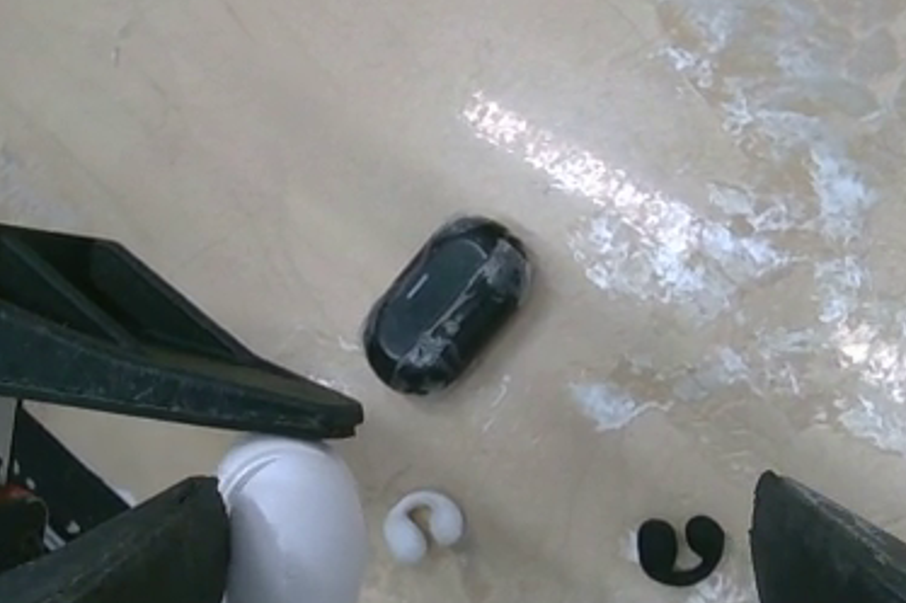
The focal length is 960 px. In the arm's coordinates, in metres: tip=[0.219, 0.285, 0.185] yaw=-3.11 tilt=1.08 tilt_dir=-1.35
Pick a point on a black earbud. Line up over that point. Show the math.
Black earbud: pixel (655, 538)
Going straight down, the gripper lands at: (665, 520)
Error right in the picture ~ -0.004 m
Error up in the picture ~ -0.006 m
Picture right, in the arm's axes = (cos(yaw), sin(yaw)) = (cos(-3.11), sin(-3.11)) = (-1.000, -0.032)
Picture up, in the arm's axes = (-sin(yaw), cos(yaw)) = (0.032, -1.000)
Move = error right * picture right + error up * picture up = -0.004 * (-1.000, -0.032) + (-0.006) * (0.032, -1.000) = (0.004, 0.006) m
Target = tip + move = (0.219, 0.285) + (0.004, 0.006) = (0.223, 0.291) m
Distance to move = sqrt(0.004**2 + 0.006**2) = 0.007 m
Lined up to begin with (within 0.02 m)? 0.007 < 0.02, so yes
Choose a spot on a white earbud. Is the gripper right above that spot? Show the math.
White earbud: pixel (408, 543)
Going straight down, the gripper lands at: (665, 520)
Error right in the picture ~ -0.087 m
Error up in the picture ~ -0.007 m
Picture right, in the arm's axes = (cos(yaw), sin(yaw)) = (cos(-3.11), sin(-3.11)) = (-1.000, -0.032)
Picture up, in the arm's axes = (-sin(yaw), cos(yaw)) = (0.032, -1.000)
Move = error right * picture right + error up * picture up = -0.087 * (-1.000, -0.032) + (-0.007) * (0.032, -1.000) = (0.087, 0.010) m
Target = tip + move = (0.219, 0.285) + (0.087, 0.010) = (0.306, 0.295) m
Distance to move = sqrt(0.087**2 + 0.010**2) = 0.088 m
Lined up (within 0.02 m)? 0.088 >= 0.02, so no
